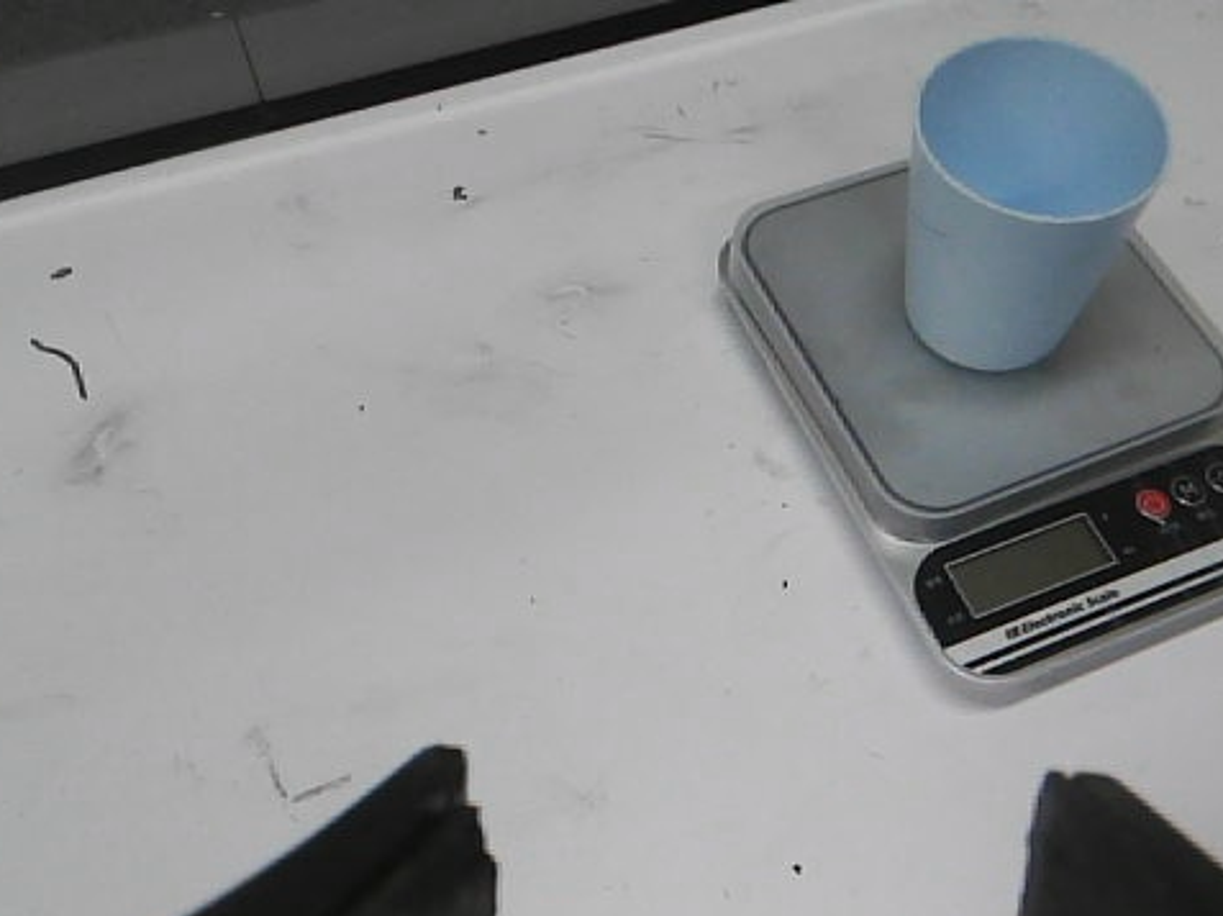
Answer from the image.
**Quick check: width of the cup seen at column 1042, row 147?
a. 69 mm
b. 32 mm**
a

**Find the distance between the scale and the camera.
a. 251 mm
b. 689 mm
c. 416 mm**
c

